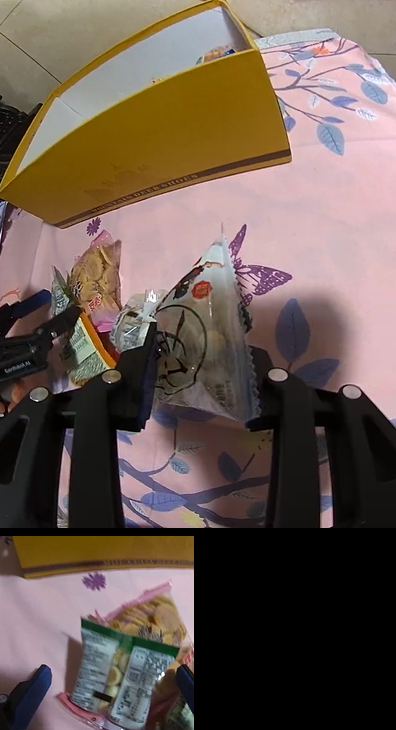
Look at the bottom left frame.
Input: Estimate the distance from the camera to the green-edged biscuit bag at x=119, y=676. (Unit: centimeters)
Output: 9.8 centimeters.
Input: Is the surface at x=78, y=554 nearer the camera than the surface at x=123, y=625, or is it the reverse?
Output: The surface at x=123, y=625.
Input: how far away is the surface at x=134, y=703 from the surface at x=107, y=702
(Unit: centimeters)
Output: 1.8 centimeters.
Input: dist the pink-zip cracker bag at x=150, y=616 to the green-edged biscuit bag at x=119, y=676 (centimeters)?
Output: 5.8 centimeters.
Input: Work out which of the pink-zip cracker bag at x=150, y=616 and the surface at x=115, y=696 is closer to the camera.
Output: The surface at x=115, y=696.
